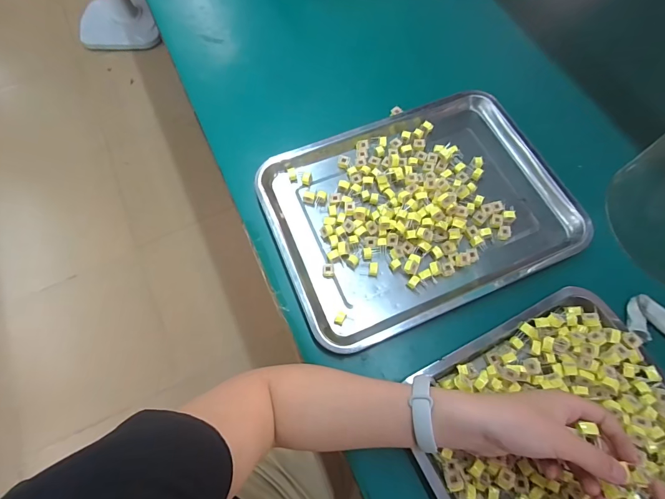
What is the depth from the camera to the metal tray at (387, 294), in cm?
50.2
